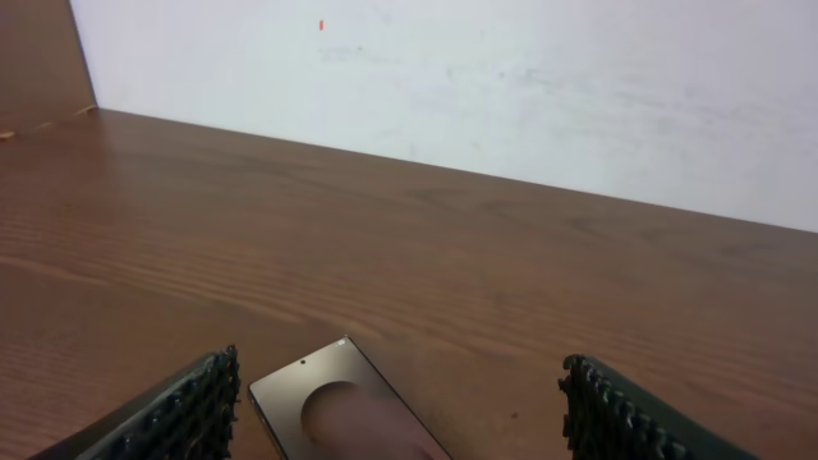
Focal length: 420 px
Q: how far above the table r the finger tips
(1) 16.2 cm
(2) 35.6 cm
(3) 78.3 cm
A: (1) 16.2 cm
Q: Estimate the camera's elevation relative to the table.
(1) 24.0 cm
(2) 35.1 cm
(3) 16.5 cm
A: (1) 24.0 cm
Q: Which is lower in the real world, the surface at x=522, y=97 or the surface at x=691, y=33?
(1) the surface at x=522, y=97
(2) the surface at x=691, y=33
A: (1) the surface at x=522, y=97
